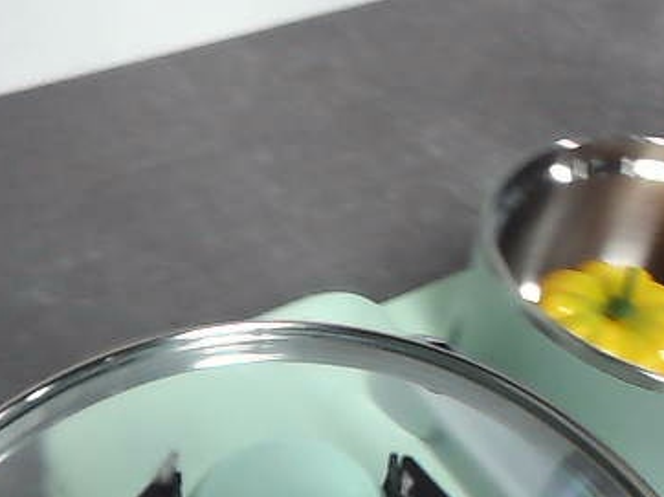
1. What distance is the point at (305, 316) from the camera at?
It's 39.3 cm away.
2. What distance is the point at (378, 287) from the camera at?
It's 52.6 cm away.
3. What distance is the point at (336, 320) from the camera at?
It's 39.4 cm away.
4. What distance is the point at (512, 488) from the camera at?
It's 16.4 cm away.
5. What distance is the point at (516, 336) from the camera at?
It's 33.9 cm away.
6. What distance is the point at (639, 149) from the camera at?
It's 41.3 cm away.
